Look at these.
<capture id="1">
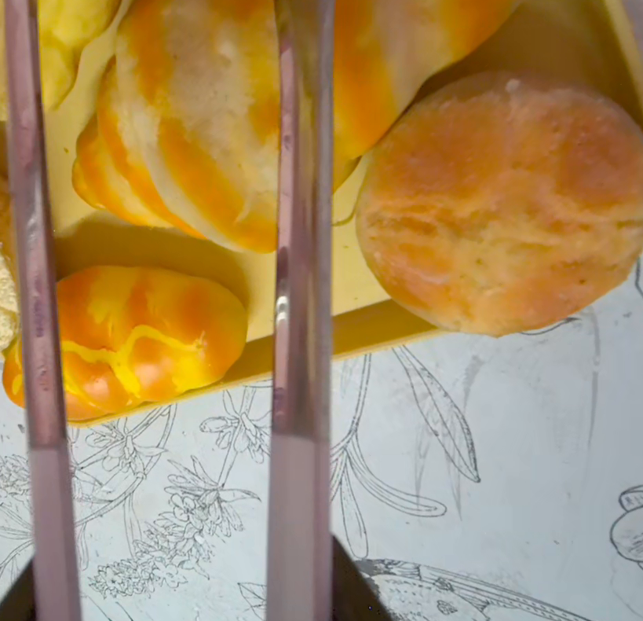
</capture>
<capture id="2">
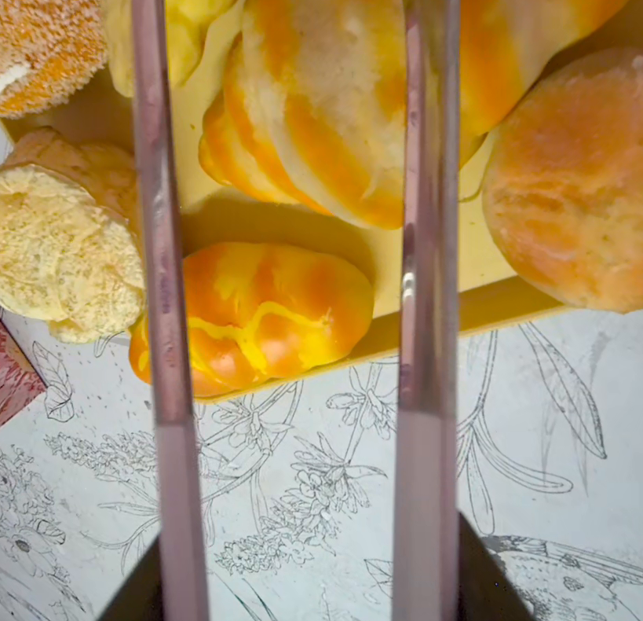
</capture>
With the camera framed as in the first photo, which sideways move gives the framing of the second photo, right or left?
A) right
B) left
B

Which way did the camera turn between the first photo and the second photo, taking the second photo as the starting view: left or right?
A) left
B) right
B

